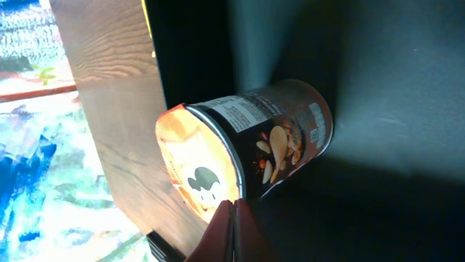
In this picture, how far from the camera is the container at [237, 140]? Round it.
About 5 inches.

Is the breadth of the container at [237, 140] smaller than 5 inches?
Yep.

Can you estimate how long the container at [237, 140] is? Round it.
around 5 inches

